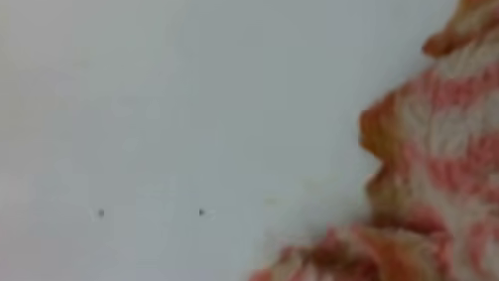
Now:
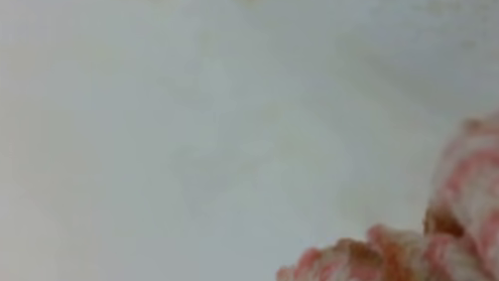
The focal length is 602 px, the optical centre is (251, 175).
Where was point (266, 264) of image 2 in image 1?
out of view
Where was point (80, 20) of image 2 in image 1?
out of view
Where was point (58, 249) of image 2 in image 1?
out of view
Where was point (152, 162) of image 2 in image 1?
out of view
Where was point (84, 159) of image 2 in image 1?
out of view
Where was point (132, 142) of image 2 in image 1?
out of view
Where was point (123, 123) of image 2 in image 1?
out of view
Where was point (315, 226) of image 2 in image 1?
out of view
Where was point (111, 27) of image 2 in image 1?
out of view
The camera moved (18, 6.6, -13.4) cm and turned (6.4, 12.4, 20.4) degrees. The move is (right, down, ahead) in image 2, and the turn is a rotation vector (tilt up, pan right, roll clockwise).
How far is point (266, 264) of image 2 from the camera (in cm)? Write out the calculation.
In image 1: out of view, so can't triangulate
Depth by eye: about 28.9 cm
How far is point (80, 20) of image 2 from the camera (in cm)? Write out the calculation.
In image 1: out of view, so can't triangulate
Depth by eye: about 29.9 cm
